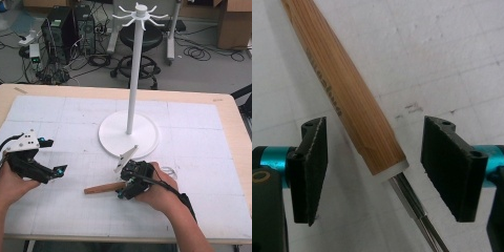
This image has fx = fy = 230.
Query: Depth estimate for the whisk near (350, 94), please. Answer in cm. Answer in JSON.
Result: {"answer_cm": 10.2}
Query: Work out how far the spot at (489, 190) is from the camera's viewpoint. Answer in cm. Answer in JSON.
Result: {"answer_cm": 10.3}
Query: What's the depth of the spot at (338, 136) in this frame, in cm? Answer in JSON.
Result: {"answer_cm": 11.9}
Query: Which one's nearer, the spot at (269, 161) or the spot at (456, 39)? Answer in JSON.
Result: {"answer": "spot at (269, 161)"}
Query: Depth of the spot at (283, 79) from the viewer, in cm? Answer in JSON.
Result: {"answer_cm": 12.2}
